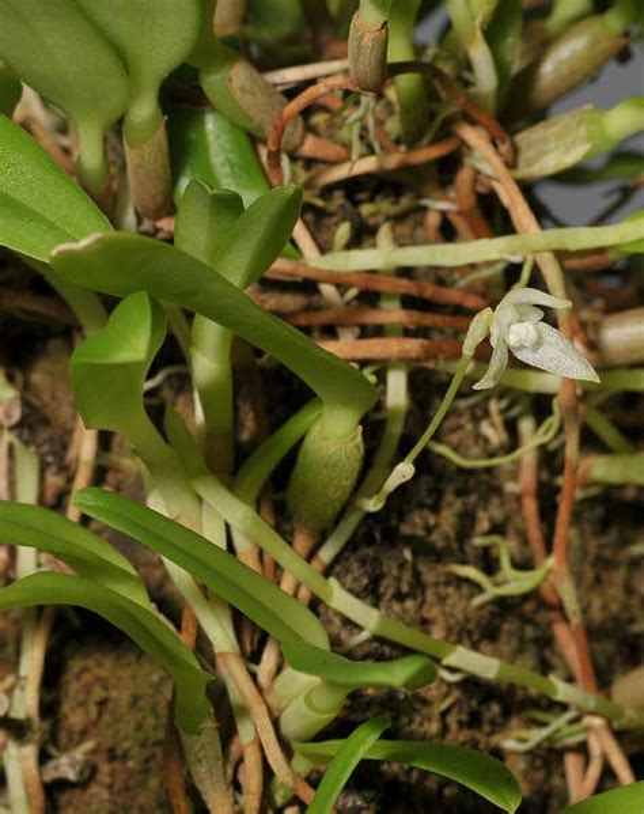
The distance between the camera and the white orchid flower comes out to 5.9 inches.
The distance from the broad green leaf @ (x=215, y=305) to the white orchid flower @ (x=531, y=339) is 1.2 inches.
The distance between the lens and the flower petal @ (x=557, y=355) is 6.0 inches.
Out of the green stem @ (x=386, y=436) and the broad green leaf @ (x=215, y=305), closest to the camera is the broad green leaf.
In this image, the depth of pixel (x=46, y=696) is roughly 7.2 inches.
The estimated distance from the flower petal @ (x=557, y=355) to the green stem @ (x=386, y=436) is 1.4 inches.
